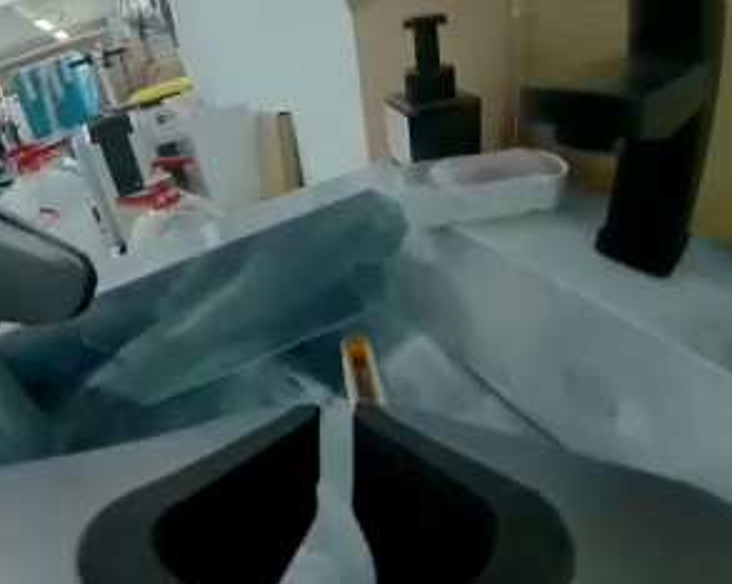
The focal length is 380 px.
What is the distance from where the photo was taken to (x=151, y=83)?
1861 millimetres

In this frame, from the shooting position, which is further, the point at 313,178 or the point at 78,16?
the point at 78,16

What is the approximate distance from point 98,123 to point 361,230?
0.985 metres

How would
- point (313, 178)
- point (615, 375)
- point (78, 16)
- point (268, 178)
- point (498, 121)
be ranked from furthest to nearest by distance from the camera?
point (78, 16) → point (268, 178) → point (313, 178) → point (498, 121) → point (615, 375)

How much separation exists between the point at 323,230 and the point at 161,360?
0.575 ft

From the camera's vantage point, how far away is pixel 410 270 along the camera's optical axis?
32.6 centimetres

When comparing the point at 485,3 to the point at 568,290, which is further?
the point at 485,3

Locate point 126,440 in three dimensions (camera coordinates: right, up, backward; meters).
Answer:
(-0.195, -0.130, -0.276)

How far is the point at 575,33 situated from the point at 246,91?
1.008 metres

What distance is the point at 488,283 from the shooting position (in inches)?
9.66

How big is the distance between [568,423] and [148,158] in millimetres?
1162

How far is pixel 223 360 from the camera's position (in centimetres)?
32.4

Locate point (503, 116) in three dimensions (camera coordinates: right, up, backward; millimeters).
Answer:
(134, 164, -326)

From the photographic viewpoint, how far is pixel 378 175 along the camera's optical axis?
0.340m

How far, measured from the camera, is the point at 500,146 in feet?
1.128

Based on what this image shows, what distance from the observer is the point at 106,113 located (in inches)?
34.90

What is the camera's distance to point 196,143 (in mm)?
920

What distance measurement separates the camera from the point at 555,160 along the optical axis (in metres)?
0.249

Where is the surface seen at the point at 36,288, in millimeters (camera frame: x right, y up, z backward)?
(-96, -2, -89)

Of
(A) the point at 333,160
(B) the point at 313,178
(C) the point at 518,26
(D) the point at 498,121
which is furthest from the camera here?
(B) the point at 313,178

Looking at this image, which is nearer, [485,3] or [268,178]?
[485,3]

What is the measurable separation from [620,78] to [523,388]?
21.5 centimetres

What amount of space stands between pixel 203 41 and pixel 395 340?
4.769 ft
